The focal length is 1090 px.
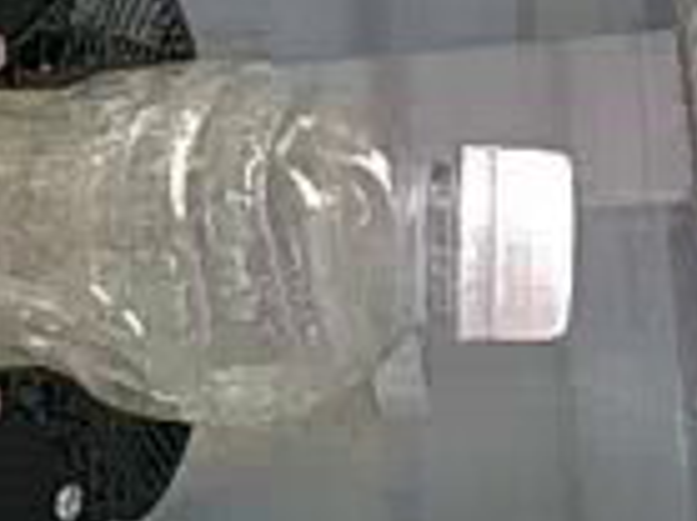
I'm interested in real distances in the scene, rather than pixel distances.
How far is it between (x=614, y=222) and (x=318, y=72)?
0.161 meters

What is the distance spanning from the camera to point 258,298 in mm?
150

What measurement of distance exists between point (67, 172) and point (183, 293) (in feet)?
0.071

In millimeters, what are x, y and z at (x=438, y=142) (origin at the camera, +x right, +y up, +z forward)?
(44, 56, 519)

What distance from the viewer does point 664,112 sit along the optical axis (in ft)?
1.629

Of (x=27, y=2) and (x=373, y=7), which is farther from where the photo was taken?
(x=373, y=7)

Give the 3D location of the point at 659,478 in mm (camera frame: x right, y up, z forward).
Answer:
(150, -106, 512)

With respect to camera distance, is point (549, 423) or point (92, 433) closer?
point (92, 433)

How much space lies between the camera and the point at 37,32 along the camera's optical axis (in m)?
0.158

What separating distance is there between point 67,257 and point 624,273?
1.329ft

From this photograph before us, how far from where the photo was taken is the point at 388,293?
15.4cm

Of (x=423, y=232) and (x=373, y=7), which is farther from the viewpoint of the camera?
(x=373, y=7)

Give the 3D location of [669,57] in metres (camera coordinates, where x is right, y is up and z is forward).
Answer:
(0.151, 0.096, 0.497)

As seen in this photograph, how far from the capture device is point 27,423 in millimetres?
153

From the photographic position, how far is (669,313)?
51.4 cm

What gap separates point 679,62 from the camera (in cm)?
49.5

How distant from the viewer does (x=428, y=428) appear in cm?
53.3

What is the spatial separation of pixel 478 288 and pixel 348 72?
38.4cm

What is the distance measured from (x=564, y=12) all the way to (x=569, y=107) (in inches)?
2.15

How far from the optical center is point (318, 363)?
153 mm

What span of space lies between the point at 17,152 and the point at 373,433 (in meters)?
0.402
